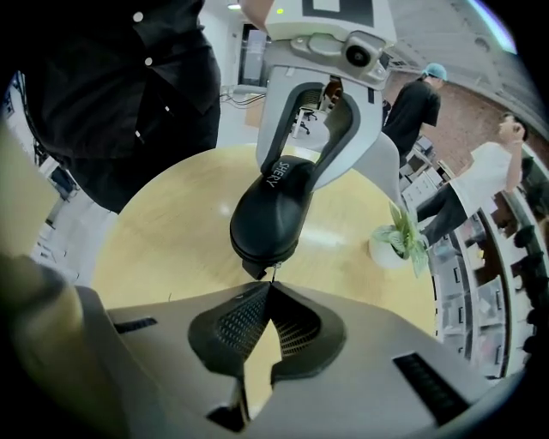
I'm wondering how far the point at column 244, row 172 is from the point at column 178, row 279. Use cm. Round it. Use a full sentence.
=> The distance from the point at column 178, row 279 to the point at column 244, row 172 is 18 cm.
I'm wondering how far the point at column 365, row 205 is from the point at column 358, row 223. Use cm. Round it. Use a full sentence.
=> The distance from the point at column 358, row 223 to the point at column 365, row 205 is 6 cm.
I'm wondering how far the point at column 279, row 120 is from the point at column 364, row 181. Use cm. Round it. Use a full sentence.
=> The distance from the point at column 364, row 181 to the point at column 279, row 120 is 27 cm.
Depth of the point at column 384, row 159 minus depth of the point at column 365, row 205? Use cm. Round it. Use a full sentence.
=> Depth-wise, the point at column 384, row 159 exceeds the point at column 365, row 205 by 22 cm.
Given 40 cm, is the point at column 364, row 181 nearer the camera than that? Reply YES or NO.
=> YES
